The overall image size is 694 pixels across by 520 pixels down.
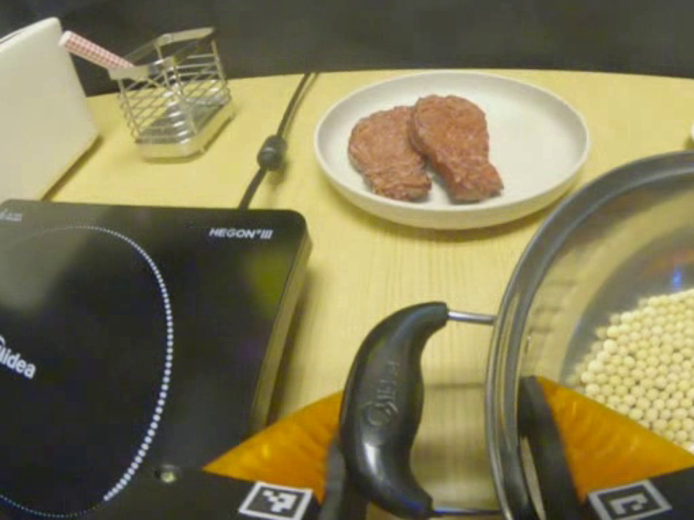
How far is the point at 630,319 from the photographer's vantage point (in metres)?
0.194

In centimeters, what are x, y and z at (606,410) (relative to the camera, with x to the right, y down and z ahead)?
(7.3, 5.6, 10.8)

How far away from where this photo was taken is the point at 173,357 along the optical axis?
0.565 feet

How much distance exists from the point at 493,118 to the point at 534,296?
26.6 cm

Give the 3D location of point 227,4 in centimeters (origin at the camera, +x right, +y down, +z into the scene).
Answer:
(-17.5, -34.8, 45.0)

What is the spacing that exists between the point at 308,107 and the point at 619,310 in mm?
370

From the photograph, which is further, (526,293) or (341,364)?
(341,364)

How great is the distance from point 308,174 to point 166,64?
0.170 metres

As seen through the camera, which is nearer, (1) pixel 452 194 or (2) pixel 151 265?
(2) pixel 151 265

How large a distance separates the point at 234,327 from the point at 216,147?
10.99 inches

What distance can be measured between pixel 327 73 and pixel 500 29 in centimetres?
22.5

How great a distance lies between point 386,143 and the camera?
1.072 ft

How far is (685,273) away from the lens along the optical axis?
0.634ft

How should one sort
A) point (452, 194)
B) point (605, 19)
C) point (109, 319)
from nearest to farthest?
point (109, 319), point (452, 194), point (605, 19)

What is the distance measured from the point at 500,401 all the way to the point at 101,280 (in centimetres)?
19.5

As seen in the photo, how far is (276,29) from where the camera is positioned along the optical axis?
0.472m

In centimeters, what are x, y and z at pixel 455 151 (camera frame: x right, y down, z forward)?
(7.7, -8.8, 29.4)

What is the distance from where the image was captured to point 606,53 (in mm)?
412

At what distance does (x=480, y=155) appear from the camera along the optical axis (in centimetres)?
29.3

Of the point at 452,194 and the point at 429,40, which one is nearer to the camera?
the point at 452,194

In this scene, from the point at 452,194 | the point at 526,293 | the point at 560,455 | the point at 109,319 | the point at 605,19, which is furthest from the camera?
the point at 605,19

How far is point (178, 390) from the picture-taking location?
0.162 metres

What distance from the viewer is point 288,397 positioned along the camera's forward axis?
21.3cm
